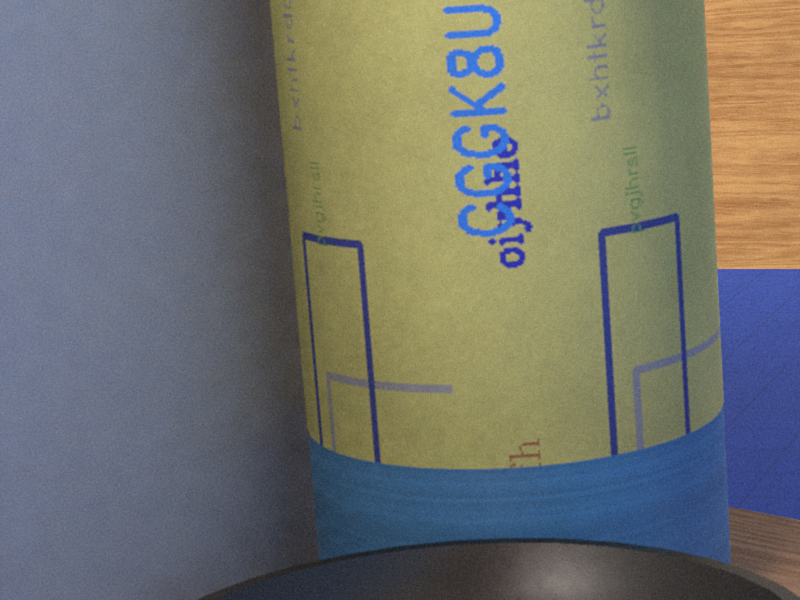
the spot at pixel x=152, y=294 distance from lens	413mm
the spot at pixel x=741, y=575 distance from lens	387mm
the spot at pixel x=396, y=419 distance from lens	425mm
